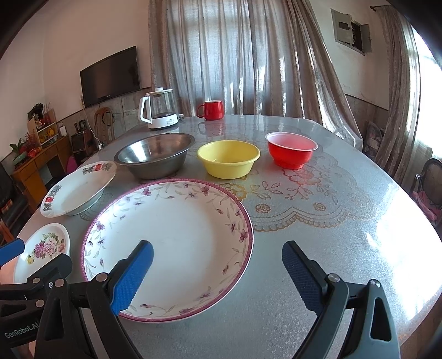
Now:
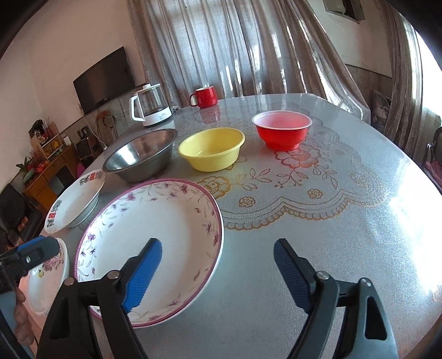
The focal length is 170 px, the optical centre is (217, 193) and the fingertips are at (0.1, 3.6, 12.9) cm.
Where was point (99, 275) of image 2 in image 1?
[105, 269]
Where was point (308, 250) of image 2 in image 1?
[317, 251]
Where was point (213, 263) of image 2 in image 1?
[247, 256]
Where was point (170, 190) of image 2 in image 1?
[190, 190]
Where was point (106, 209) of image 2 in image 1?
[118, 200]
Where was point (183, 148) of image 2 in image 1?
[201, 153]
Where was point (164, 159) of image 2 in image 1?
[179, 162]
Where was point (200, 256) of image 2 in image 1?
[226, 252]
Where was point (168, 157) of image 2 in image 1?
[182, 161]
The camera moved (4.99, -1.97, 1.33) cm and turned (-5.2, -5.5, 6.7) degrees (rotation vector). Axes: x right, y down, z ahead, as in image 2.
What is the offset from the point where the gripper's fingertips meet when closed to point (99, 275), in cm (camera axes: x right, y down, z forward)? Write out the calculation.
Match in image 1: (105, 269)
Lens distortion: too large to triangulate
Depth by eye ≈ 15.7 cm
Right of the camera ≈ -14.9 cm
Down from the camera ≈ 10.4 cm
From the fingertips = (right, down, depth) − fingertips = (-14.9, 10.4, 15.7) − (0.1, 3.6, 12.9) = (-15.0, 6.8, 2.8) cm
Would closing now pinch that exact spot? no
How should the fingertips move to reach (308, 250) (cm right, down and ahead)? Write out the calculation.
Match in image 1: (317, 251)
Lens distortion: too large to triangulate
Depth by eye ≈ 14.7 cm
Right of the camera ≈ 9.2 cm
Down from the camera ≈ 5.8 cm
From the fingertips = (right, down, depth) − fingertips = (9.2, 5.8, 14.7) − (0.1, 3.6, 12.9) = (9.1, 2.2, 1.8) cm
Would closing now pinch that exact spot? no
